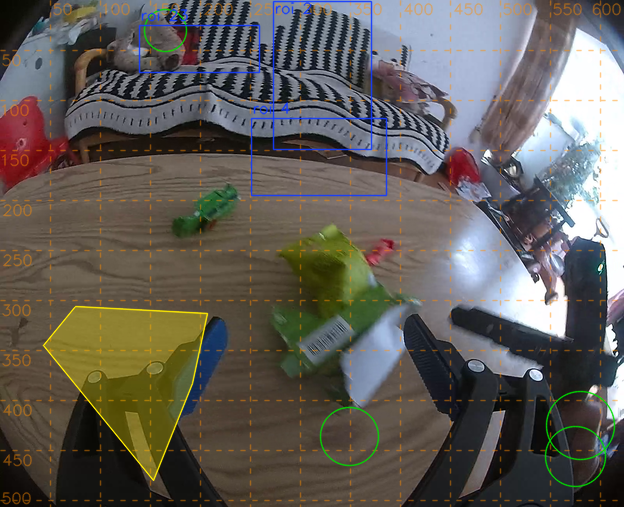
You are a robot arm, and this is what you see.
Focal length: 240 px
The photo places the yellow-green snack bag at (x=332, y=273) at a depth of 18.5 centimetres.
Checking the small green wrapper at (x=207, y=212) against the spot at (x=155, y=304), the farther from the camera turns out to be the small green wrapper at (x=207, y=212).
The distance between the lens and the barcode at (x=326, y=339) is 16.4 centimetres.
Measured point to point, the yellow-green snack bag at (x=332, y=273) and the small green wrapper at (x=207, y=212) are 12.9 centimetres apart.
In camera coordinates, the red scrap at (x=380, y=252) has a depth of 27.9 centimetres.
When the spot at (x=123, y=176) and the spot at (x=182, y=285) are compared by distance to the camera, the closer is the spot at (x=182, y=285).
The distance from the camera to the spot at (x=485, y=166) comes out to 210.0 centimetres.
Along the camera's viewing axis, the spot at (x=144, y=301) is 16.4 centimetres out.
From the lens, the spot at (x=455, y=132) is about 175.7 centimetres away.
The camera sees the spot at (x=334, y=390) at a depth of 16.5 centimetres.
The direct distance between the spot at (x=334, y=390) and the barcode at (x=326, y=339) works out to 4.6 centimetres.
